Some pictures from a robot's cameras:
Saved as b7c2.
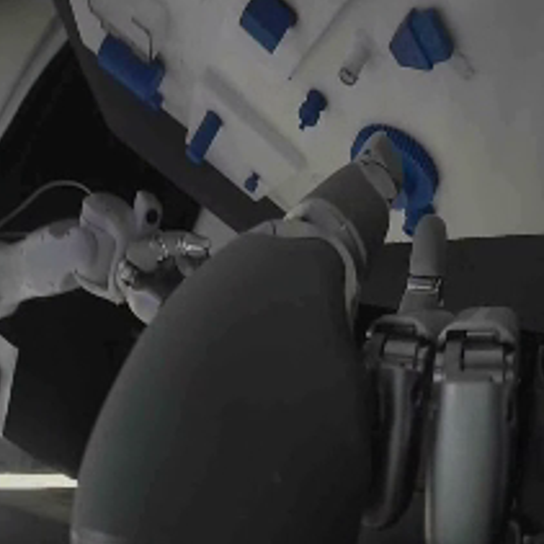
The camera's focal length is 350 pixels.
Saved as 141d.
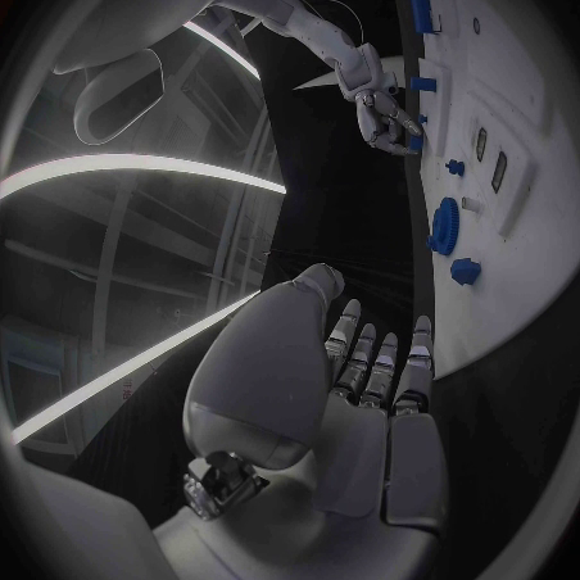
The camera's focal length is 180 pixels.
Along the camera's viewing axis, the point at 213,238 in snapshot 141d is 92.2 in out.
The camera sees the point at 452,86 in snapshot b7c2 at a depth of 5.6 in.
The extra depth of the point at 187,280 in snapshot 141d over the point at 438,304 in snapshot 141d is 77.2 in.
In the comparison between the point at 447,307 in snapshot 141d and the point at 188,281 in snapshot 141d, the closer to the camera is the point at 447,307 in snapshot 141d.
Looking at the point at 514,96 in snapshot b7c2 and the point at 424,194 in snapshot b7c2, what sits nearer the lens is the point at 514,96 in snapshot b7c2.
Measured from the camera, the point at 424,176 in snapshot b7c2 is 7.5 in away.
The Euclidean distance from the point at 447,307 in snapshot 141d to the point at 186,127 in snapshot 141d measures 104.1 in.
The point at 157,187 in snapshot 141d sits 63.9 in from the camera.
